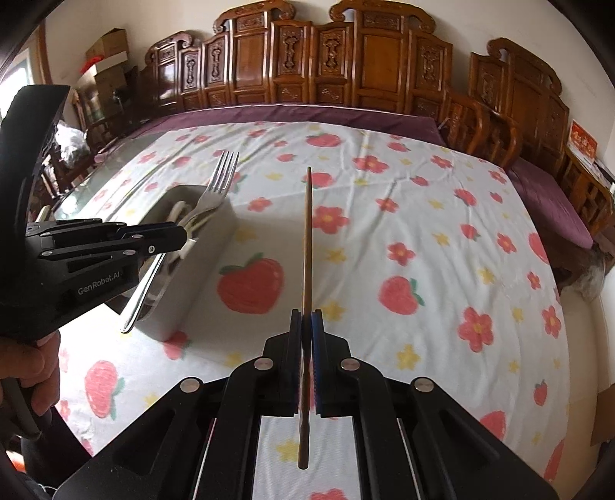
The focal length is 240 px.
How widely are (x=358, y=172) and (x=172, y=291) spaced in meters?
0.350

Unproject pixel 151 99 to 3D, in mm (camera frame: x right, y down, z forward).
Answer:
(-1187, -1226, 1207)

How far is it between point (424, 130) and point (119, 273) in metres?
1.070

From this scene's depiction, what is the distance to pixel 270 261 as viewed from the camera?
0.937ft

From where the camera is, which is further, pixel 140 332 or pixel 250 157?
pixel 250 157

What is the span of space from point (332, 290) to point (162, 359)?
0.682ft

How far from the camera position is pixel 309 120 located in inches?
33.53

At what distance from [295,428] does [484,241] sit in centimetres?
36.0

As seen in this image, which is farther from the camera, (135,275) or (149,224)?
(149,224)

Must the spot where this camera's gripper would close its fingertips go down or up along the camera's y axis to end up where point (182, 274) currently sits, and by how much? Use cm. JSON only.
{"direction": "up", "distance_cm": 2.1}

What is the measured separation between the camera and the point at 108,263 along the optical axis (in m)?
0.081

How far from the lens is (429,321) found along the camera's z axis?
8.96 inches

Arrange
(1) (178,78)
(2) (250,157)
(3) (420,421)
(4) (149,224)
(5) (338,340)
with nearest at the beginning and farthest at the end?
(3) (420,421) → (5) (338,340) → (4) (149,224) → (2) (250,157) → (1) (178,78)

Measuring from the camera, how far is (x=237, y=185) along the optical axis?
390mm

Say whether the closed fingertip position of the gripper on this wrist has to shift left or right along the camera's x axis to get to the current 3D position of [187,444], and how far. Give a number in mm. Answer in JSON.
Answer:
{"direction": "left", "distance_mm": 34}

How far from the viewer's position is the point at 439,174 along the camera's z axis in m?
0.401

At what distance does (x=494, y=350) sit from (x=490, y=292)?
0.080m

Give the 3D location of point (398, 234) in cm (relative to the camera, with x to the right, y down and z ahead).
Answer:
(12.6, -3.4, 30.5)

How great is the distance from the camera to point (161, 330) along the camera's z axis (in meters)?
0.208

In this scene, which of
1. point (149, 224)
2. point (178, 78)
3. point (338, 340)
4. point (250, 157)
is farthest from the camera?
point (178, 78)

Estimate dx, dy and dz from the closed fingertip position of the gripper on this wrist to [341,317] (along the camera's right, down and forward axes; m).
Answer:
(0.035, 0.023, 0.109)

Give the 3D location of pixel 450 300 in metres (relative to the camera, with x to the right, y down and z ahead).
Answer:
(0.170, 0.048, 0.240)

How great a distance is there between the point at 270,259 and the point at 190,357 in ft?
0.487

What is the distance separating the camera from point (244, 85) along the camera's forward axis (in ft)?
3.442

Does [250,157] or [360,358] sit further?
[250,157]

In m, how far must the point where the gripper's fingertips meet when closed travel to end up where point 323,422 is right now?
0.119

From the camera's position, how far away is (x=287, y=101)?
41.87 inches
